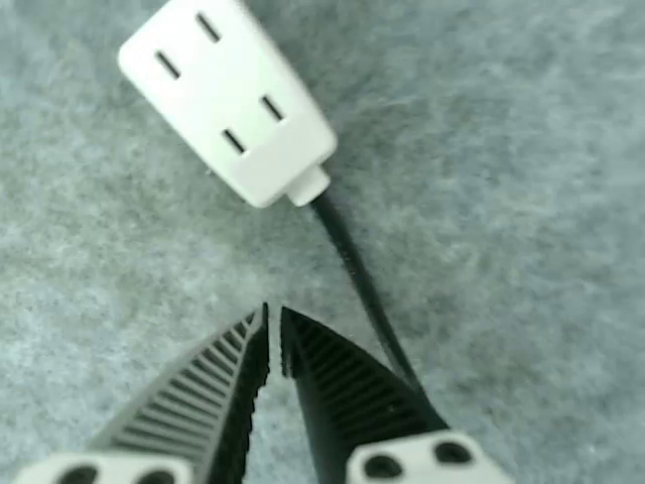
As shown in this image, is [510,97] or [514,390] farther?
[514,390]

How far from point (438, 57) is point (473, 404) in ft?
0.32

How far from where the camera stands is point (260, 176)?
4.19 inches

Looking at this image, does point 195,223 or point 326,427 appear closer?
point 326,427

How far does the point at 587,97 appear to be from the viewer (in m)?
0.11

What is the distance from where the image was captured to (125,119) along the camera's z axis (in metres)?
0.11

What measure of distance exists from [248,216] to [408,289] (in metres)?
0.05

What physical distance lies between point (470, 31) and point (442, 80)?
0.039ft

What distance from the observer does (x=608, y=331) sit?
0.430ft

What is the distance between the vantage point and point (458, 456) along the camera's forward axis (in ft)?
0.24

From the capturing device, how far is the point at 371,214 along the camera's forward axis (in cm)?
12.2

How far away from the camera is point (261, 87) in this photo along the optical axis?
10.0 centimetres

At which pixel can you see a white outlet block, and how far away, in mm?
(227, 96), 100 mm

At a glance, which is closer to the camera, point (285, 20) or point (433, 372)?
point (285, 20)

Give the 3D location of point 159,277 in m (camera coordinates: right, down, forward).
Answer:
(-0.042, 0.011, 0.125)

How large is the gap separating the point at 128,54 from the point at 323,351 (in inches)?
2.97

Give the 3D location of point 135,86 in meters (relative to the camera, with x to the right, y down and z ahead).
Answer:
(-0.042, -0.036, 0.109)

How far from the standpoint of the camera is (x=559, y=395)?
0.14m
